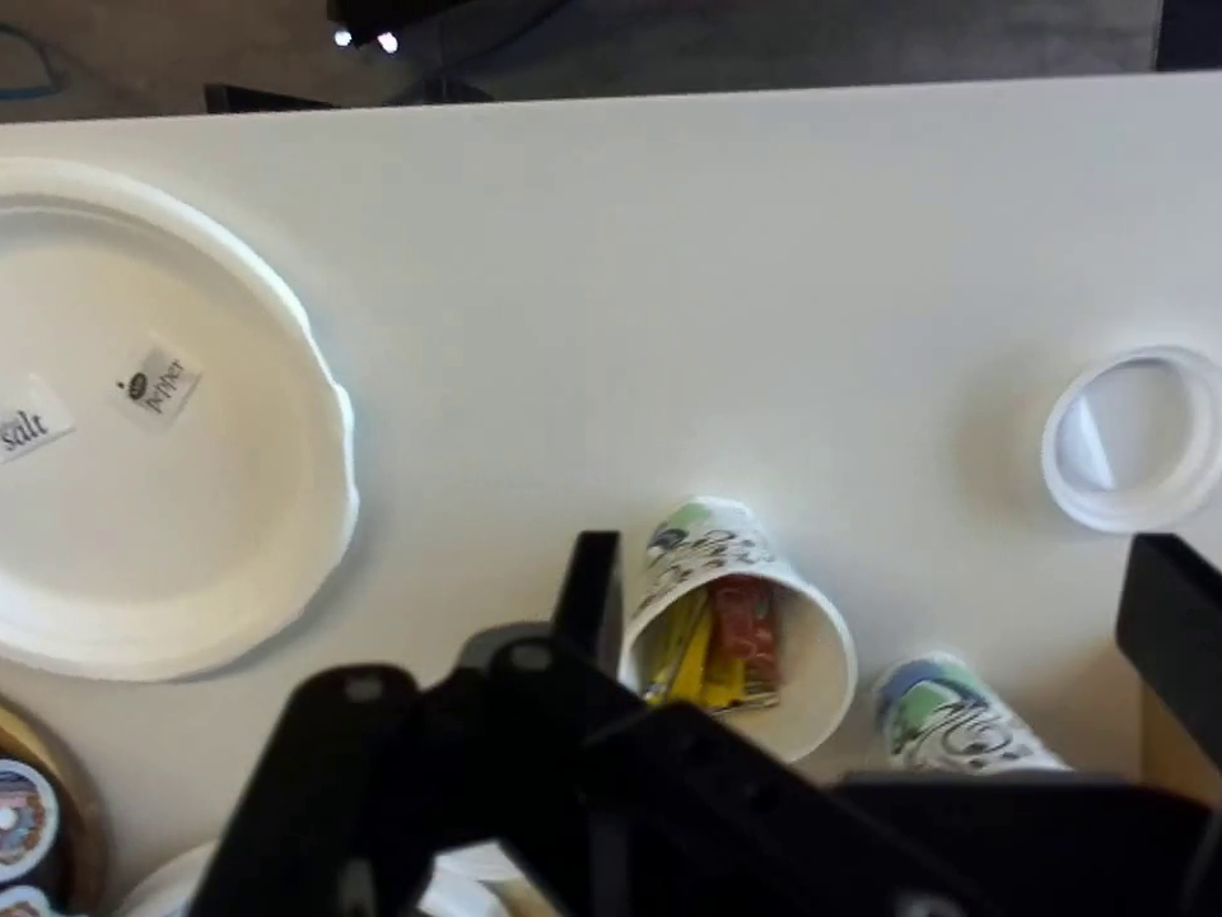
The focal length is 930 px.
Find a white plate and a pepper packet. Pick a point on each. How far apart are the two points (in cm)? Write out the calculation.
White plate: pixel (311, 511), depth ≈ 42.0 cm
Pepper packet: pixel (161, 382), depth ≈ 40.5 cm
Gap in the image plane ≈ 8.1 cm
Depth gap = 42.0 - 40.5 = 1.5 cm
Straight-line distance = sqrt(gap in the image plane^2 + depth gap^2) = sqrt(8.1^2 + 1.5^2) = 8.2 cm
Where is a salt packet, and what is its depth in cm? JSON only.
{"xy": [17, 419], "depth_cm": 40.5}
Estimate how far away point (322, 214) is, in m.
0.387
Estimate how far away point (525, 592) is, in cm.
45.0
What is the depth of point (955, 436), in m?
0.440
